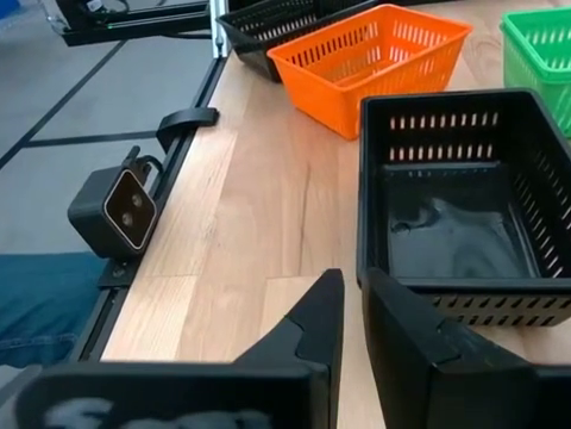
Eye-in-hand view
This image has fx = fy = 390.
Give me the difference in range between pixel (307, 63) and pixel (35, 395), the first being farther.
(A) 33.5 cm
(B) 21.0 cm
(A) 33.5 cm

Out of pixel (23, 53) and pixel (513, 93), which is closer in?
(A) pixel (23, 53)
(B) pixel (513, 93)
(B) pixel (513, 93)

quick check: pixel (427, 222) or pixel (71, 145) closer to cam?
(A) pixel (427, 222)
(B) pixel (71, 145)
(A) pixel (427, 222)

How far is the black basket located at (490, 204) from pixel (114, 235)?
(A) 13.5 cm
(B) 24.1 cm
(B) 24.1 cm

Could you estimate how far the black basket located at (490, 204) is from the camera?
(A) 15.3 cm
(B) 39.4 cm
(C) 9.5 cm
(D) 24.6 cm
(D) 24.6 cm

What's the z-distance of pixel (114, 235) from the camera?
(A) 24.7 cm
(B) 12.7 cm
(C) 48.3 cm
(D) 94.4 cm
(A) 24.7 cm

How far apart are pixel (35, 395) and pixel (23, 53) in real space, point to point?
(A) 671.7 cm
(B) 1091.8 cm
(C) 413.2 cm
(C) 413.2 cm

